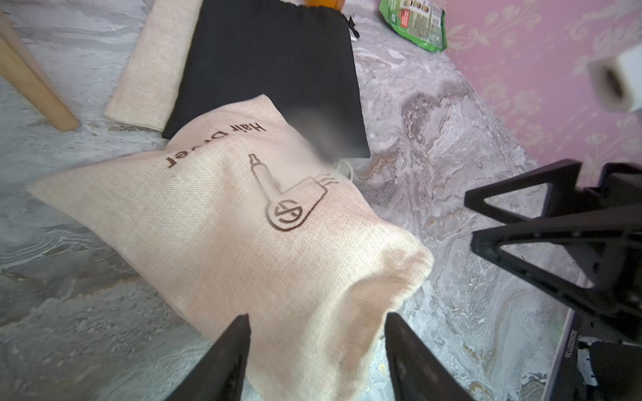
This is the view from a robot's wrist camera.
If a ripple spread out evenly in all directions from the camera, which object would it pass second, the black fabric pouch near (273, 47) or the beige woven drawstring pouch near (246, 230)?
Answer: The black fabric pouch
Which edge of the black fabric pouch near (273, 47), right or left as the camera sees it, should a person grab to hold it at the end nearest the gripper?
Answer: Right
In a y-up frame laid over the photo, is the y component of the offset vector from the black fabric pouch near (273, 47) toward the beige woven drawstring pouch near (246, 230) negative or positive?
Answer: Negative
With respect to the black fabric pouch near (273, 47), does a leftward slide of the gripper in the camera image move it away from it or toward it?
Answer: Toward it
If the camera's far clipping plane were pulled steadily inward, which of the black fabric pouch near (273, 47) or the beige woven drawstring pouch near (246, 230) would get clipped first?
Answer: The black fabric pouch
